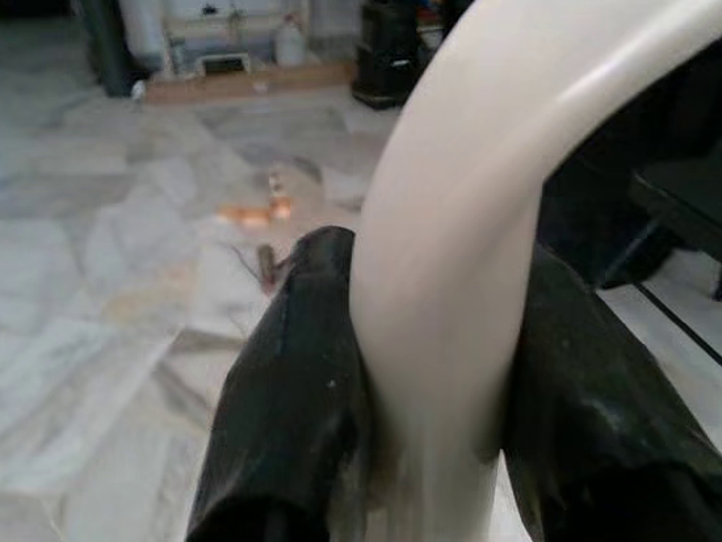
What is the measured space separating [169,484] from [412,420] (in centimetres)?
93.3

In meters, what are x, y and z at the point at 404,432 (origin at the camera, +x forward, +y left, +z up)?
(0.068, -0.006, -0.020)

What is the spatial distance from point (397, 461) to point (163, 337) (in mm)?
1152

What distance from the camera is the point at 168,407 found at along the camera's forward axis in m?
0.991

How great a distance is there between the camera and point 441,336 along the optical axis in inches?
2.31

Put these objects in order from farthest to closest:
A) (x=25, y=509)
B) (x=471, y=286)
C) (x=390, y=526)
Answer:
(x=25, y=509), (x=390, y=526), (x=471, y=286)

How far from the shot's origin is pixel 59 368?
106.9cm

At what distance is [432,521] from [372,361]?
3.2cm

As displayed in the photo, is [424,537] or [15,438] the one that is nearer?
[424,537]

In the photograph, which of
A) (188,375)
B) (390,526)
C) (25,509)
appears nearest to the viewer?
(390,526)

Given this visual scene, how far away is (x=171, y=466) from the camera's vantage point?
901 millimetres

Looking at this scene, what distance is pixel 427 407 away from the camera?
6.4 cm

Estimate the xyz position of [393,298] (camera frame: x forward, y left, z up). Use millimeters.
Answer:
(58, -3, -3)

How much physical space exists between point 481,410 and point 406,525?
0.079ft

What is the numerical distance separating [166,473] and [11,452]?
0.282m

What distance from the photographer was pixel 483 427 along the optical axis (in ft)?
0.227

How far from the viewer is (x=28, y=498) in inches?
33.92

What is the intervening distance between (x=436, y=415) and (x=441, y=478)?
0.50 inches

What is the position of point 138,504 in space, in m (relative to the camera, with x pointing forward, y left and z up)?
(0.853, 0.353, -0.370)

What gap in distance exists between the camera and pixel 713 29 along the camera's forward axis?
0.062 meters

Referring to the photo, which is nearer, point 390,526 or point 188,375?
point 390,526

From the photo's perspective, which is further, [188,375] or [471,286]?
[188,375]

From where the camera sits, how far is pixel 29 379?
1044 mm
